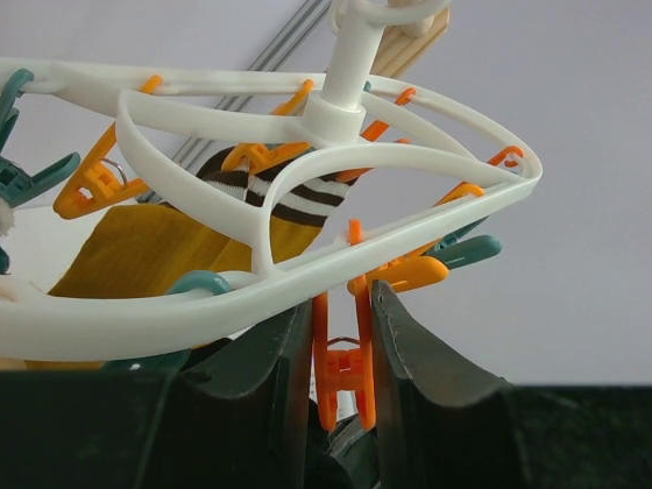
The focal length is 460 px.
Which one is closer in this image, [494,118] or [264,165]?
[264,165]

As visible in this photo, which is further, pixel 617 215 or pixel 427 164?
pixel 617 215

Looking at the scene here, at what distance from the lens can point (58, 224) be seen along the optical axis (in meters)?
0.716

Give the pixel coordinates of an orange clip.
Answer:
[344,378]

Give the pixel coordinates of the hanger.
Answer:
(135, 316)

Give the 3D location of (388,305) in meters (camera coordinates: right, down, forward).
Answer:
(0.016, 0.016, 0.119)

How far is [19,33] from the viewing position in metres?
0.447

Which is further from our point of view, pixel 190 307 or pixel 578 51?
pixel 578 51

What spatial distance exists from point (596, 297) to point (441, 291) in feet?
0.816

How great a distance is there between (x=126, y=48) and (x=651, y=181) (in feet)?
2.515

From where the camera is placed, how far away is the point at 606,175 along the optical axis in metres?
0.689

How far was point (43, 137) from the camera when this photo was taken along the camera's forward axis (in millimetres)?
597

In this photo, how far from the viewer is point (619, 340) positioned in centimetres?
72.8

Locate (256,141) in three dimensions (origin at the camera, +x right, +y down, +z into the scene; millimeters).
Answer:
(-26, -38, 168)

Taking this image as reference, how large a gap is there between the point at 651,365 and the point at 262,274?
83.3 cm

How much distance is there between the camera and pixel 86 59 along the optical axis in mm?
532

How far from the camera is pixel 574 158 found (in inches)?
27.54

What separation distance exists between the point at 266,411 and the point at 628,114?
78.5 centimetres

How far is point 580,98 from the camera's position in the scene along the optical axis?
2.233 feet
